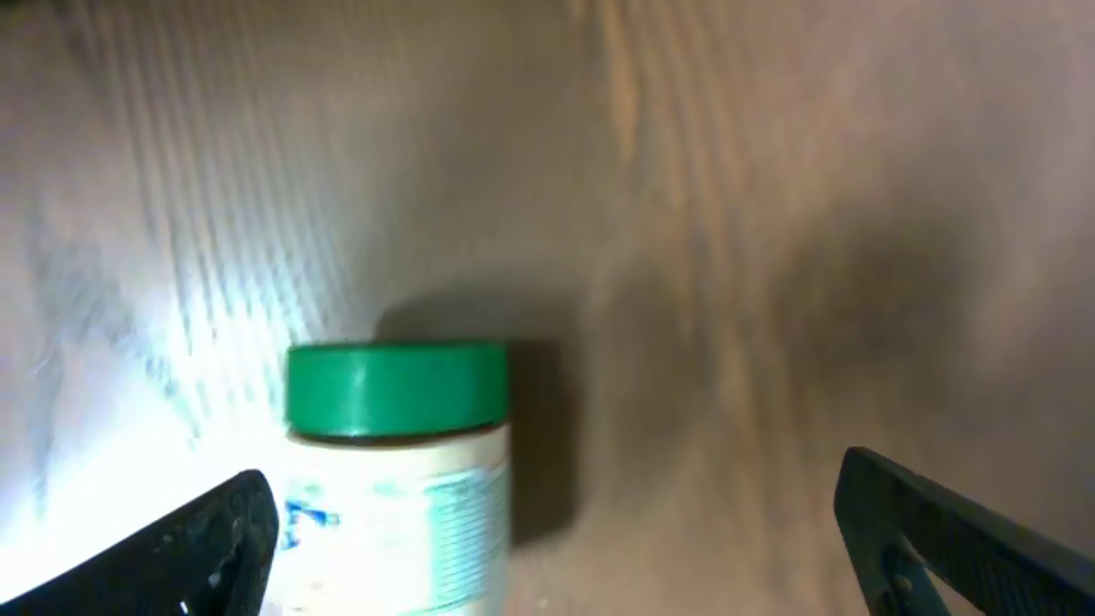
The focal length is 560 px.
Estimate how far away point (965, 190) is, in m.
0.217
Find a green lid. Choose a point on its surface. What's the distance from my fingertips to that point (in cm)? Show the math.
Where the fingertips would meet: pixel (541, 509), depth: about 9.5 cm
Green lid: pixel (370, 390), depth: about 14.4 cm
Ahead = object depth - fingertip depth = 14.4 - 9.5 = 4.9 cm
Right of the fingertips: about -4.5 cm
Down from the fingertips: about -1.3 cm
Straight-line distance = sqrt(ahead^2 + right^2 + down^2) = sqrt(4.9^2 + (-4.5)^2 + (-1.3)^2) = 6.8 cm
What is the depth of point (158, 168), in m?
0.213
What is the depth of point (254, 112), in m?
0.214
